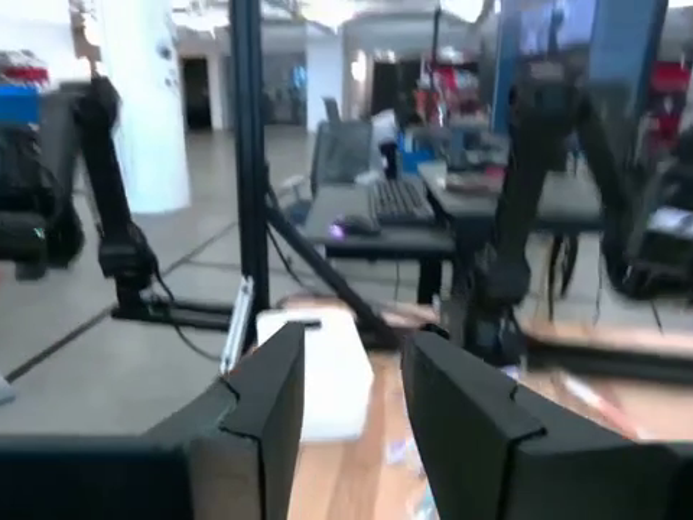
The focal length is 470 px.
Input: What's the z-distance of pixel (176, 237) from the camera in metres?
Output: 3.80 m
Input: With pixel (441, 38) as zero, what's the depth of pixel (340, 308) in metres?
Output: -3.99 m
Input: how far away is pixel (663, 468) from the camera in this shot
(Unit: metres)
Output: 0.04 m
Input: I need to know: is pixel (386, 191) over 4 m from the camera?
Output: no
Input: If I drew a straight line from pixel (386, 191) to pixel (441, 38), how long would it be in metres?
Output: 4.01 m
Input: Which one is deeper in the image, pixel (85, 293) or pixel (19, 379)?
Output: pixel (85, 293)
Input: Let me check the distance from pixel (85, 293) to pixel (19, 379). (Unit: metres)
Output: 0.88 m
